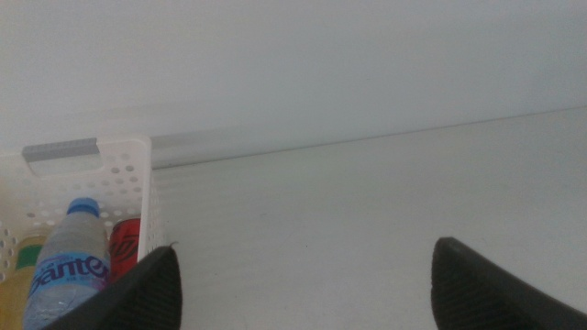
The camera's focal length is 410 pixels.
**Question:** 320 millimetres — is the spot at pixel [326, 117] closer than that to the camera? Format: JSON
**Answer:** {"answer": false}

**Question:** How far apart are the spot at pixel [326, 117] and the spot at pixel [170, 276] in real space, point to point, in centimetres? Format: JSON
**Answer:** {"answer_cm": 52.4}

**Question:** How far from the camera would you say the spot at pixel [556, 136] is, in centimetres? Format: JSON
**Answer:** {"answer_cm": 65.7}

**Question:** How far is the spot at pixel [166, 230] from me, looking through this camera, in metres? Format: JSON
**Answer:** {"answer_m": 0.534}

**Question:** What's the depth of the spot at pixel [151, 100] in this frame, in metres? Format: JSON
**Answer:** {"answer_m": 0.531}

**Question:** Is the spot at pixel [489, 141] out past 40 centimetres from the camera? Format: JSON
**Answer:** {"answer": true}

